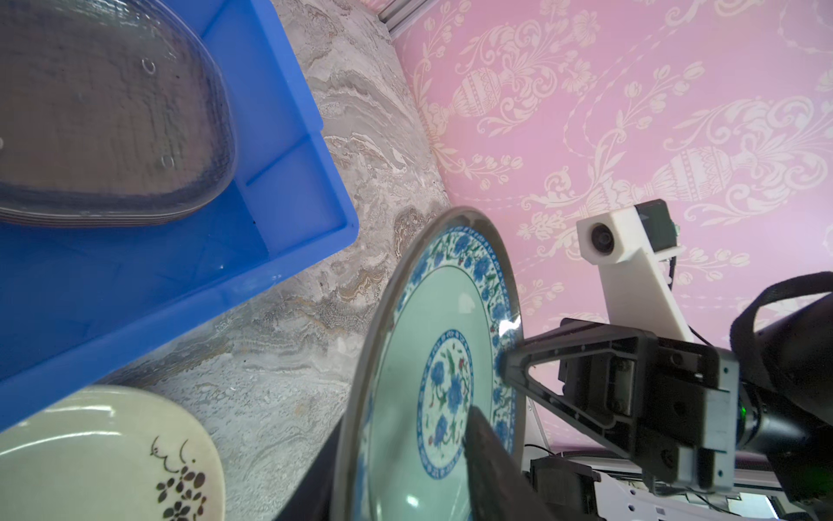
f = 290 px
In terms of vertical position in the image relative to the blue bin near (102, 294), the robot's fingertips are further down.
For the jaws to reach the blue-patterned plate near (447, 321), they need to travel 1.4 cm right, 0.9 cm up and 3.6 cm forward.
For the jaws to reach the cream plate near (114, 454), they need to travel 16.2 cm left, 7.3 cm down and 3.3 cm forward.
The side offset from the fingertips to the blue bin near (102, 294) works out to 17.7 cm left.
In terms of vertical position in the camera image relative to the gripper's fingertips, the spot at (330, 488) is further down.
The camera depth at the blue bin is 16.5 cm.
